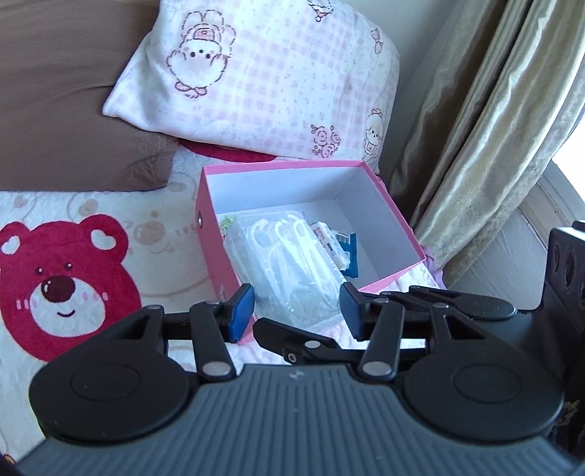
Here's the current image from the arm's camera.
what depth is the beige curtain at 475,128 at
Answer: 526 mm
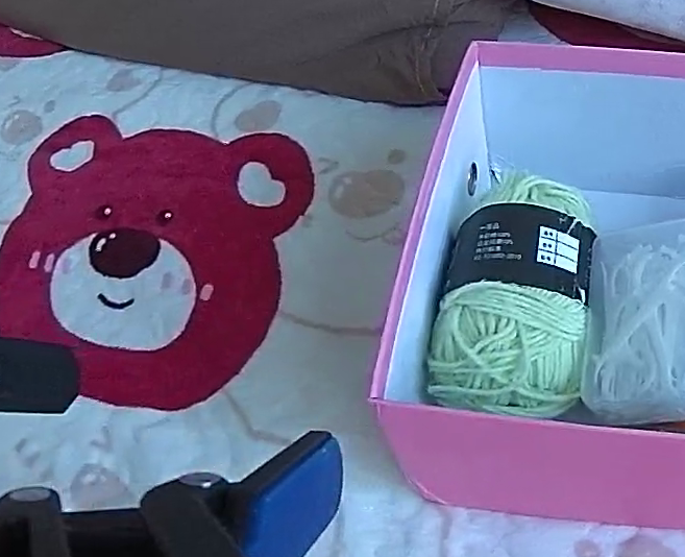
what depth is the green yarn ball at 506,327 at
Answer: 318 mm
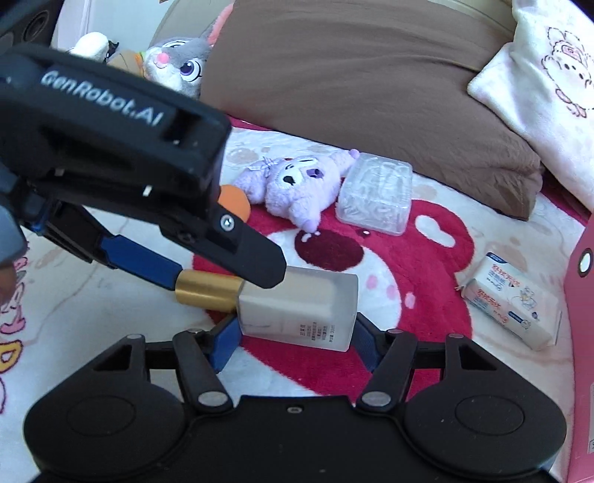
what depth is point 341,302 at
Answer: 121 mm
